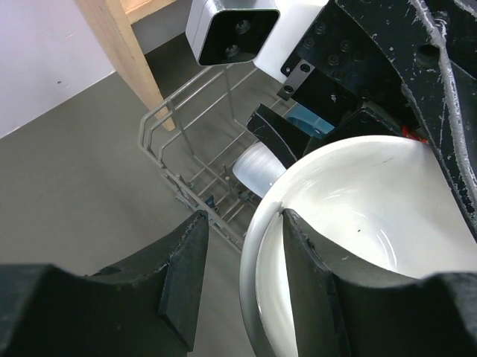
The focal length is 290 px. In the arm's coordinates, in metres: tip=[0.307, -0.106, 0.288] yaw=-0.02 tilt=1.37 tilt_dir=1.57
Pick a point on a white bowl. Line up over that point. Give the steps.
White bowl: pixel (375, 193)
Going straight down, the gripper lands at: (263, 288)
Offset right in the picture ≈ 0.068 m
Offset up in the picture ≈ 0.011 m
Picture right, in the arm's axes = (cos(yaw), sin(yaw)) = (cos(-0.02), sin(-0.02)) = (1.000, -0.020)
Picture up, in the arm's axes = (-sin(yaw), cos(yaw)) = (0.020, 1.000)
Move = offset right · picture right + offset up · picture up = 0.068 · (1.000, -0.020) + 0.011 · (0.020, 1.000) = (0.068, 0.010) m
Target = tip + move = (0.307, -0.106) + (0.068, 0.010) = (0.375, -0.096) m
Distance to move = √(0.068² + 0.010²) = 0.069 m
Lined up to begin with (within 0.02 m)? 0.069 ≥ 0.02, so no
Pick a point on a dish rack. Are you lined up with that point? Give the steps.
Dish rack: pixel (207, 186)
Going straight down, the gripper lands at: (263, 288)
Offset right in the picture ≈ -0.082 m
Offset up in the picture ≈ 0.147 m
Picture right, in the arm's axes = (cos(yaw), sin(yaw)) = (cos(-0.02), sin(-0.02)) = (1.000, -0.020)
Picture up, in the arm's axes = (-sin(yaw), cos(yaw)) = (0.020, 1.000)
Move = offset right · picture right + offset up · picture up = -0.082 · (1.000, -0.020) + 0.147 · (0.020, 1.000) = (-0.079, 0.149) m
Target = tip + move = (0.307, -0.106) + (-0.079, 0.149) = (0.228, 0.043) m
Distance to move = √((-0.079)² + 0.149²) = 0.169 m
Lined up (within 0.02 m)? 0.169 ≥ 0.02, so no
